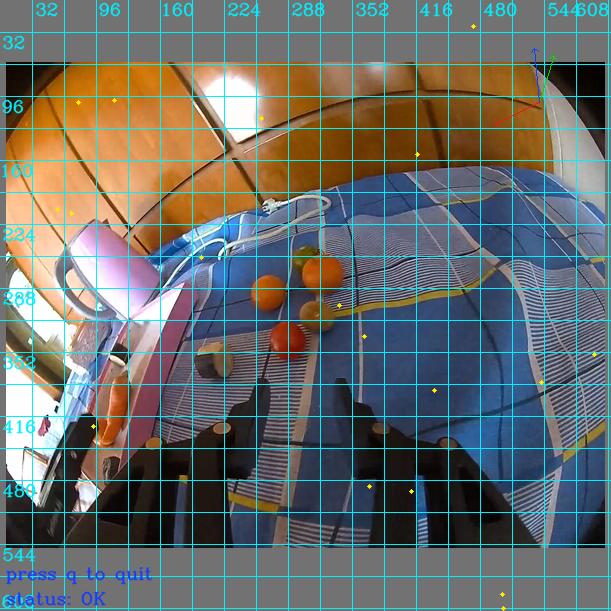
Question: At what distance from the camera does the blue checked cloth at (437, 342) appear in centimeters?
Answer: 13.9

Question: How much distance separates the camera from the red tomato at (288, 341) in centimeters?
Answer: 17.2

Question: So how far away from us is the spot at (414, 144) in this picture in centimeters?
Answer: 29.9

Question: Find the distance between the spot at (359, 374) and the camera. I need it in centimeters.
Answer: 15.2

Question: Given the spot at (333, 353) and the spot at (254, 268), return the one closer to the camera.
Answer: spot at (333, 353)

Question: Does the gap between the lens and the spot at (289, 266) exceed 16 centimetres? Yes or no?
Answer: yes

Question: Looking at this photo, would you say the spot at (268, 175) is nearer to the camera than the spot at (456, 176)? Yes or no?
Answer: no

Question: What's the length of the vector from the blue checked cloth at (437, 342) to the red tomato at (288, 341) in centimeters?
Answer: 10.9

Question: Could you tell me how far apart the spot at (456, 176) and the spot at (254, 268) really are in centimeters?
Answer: 37.5

